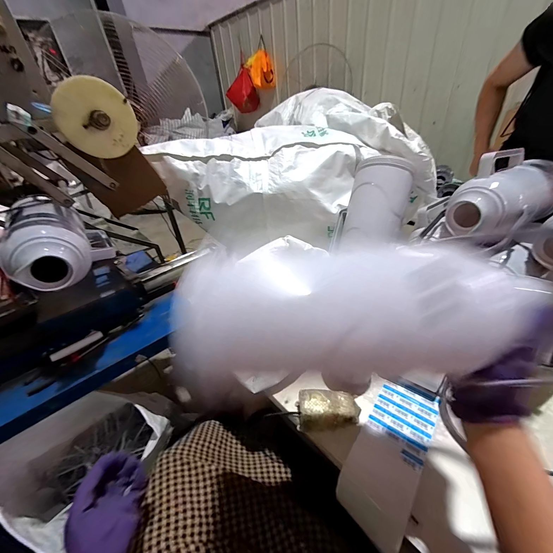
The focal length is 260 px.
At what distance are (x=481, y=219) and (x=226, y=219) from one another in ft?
2.174

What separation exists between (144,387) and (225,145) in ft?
3.777

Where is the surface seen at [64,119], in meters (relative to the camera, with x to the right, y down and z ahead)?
(-0.390, -0.290, 0.478)

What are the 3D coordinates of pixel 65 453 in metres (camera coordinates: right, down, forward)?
(-0.654, 0.549, 0.805)

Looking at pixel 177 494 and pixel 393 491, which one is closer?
pixel 393 491

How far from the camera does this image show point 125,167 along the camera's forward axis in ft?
1.989

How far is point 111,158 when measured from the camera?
0.564 meters

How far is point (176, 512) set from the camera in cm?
47.9

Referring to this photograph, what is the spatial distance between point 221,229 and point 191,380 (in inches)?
34.33

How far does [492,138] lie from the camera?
994mm

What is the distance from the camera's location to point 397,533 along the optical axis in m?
0.391

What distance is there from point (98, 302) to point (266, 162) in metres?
0.619

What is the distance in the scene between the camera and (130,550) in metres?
0.444

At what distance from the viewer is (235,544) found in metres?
0.456

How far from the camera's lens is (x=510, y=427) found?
26.8cm

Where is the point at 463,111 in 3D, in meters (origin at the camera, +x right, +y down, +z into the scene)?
(1.528, -1.350, 2.122)

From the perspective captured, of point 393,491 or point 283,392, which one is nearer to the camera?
point 393,491

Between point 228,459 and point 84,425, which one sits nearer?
point 228,459

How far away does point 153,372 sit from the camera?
129.2 centimetres

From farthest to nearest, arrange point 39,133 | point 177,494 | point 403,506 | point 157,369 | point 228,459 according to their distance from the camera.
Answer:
point 157,369 > point 228,459 > point 177,494 > point 39,133 > point 403,506

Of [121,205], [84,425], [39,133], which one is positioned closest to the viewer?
[39,133]

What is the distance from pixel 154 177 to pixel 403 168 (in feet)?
2.128

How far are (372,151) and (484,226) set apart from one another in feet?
1.472
